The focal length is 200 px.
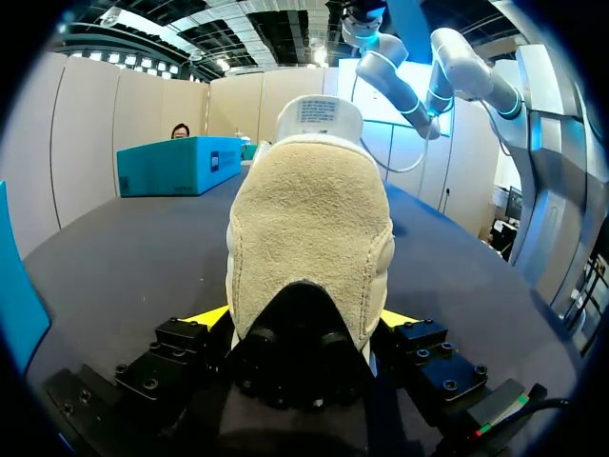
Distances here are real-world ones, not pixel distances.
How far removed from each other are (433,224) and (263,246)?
1.405 feet

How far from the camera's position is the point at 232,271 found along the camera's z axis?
7.8 cm

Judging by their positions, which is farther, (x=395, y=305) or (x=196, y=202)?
(x=196, y=202)

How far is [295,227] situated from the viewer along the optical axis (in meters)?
0.074

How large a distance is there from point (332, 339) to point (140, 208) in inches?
18.04

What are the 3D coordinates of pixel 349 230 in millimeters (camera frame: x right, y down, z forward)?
(18, -1, 74)

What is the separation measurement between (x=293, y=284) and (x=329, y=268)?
0.014 metres

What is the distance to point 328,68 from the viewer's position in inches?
68.43

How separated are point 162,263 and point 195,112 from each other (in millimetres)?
2916

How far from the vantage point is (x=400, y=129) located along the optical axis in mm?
1799

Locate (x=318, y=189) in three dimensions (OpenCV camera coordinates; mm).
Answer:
(6, -16, 73)

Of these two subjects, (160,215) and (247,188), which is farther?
(160,215)

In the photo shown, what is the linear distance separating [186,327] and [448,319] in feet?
0.654

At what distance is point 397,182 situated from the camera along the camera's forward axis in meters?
2.051

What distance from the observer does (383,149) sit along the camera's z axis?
1967 millimetres

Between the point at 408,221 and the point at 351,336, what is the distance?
0.369 metres

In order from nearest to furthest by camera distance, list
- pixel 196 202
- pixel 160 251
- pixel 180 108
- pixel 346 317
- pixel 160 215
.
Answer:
pixel 346 317 < pixel 160 251 < pixel 160 215 < pixel 196 202 < pixel 180 108

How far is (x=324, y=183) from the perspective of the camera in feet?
0.239

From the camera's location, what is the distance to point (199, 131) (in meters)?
2.324

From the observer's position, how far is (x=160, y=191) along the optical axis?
0.410 m

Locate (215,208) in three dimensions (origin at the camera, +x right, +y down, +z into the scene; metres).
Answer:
(-0.164, -0.048, 0.353)

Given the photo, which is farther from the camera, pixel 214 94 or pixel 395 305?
pixel 214 94

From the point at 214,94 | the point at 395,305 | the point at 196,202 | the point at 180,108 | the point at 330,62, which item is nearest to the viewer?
the point at 395,305
